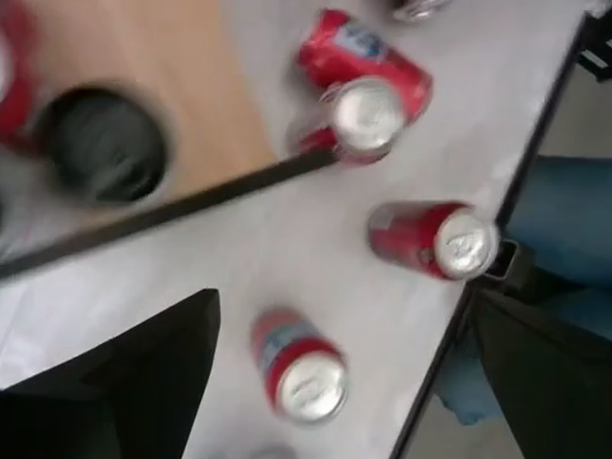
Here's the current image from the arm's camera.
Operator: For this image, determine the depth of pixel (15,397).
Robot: 4.2 cm
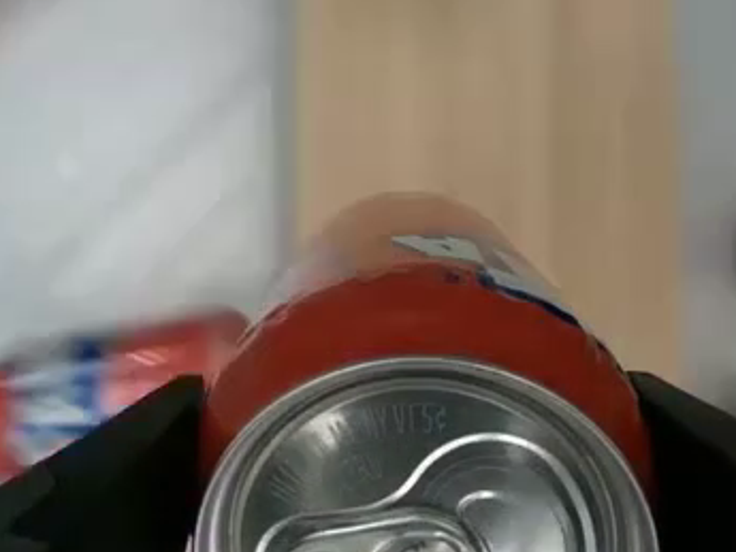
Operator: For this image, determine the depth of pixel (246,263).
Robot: 35.5 cm
